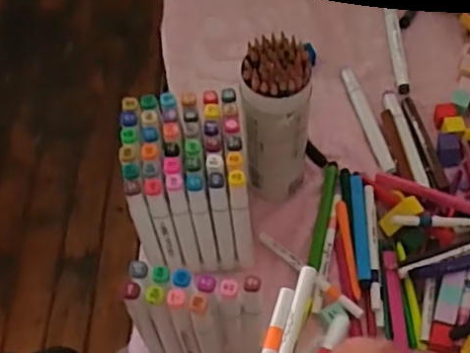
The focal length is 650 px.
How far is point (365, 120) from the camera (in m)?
0.728
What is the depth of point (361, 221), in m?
0.664
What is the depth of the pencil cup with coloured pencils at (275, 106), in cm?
63.7
